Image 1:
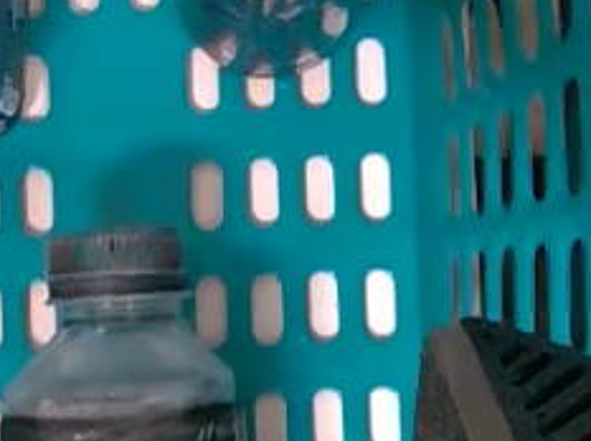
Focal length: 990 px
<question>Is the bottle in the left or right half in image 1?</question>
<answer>left</answer>
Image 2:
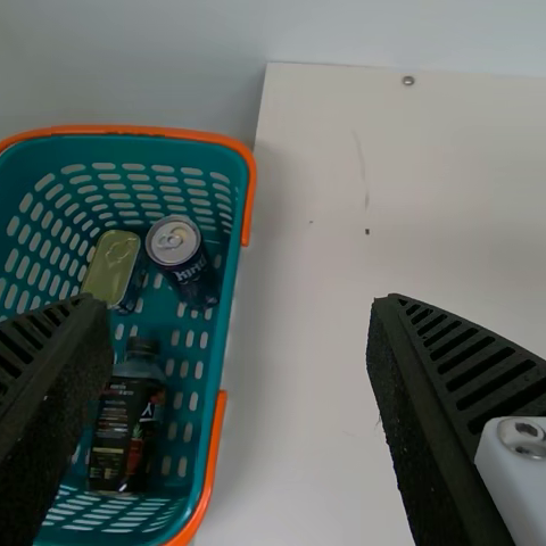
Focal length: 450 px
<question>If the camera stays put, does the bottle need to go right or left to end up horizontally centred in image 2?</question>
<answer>right</answer>
